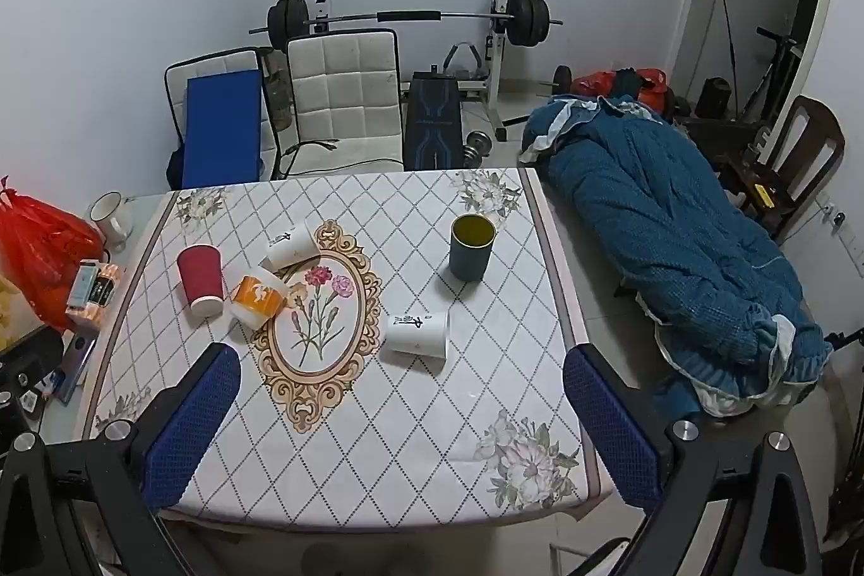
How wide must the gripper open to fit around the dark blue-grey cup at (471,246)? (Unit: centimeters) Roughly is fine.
My estimate is 7 centimeters.
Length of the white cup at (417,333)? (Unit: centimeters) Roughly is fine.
My estimate is 9 centimeters.
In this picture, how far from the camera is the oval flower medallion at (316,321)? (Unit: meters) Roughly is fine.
0.63 meters, roughly.
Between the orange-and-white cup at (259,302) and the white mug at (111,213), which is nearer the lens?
The orange-and-white cup is closest.
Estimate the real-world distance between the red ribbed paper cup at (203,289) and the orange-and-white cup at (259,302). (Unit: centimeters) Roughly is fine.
Estimated: 12 centimeters.
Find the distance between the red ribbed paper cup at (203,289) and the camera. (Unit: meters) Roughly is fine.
Roughly 0.60 meters.
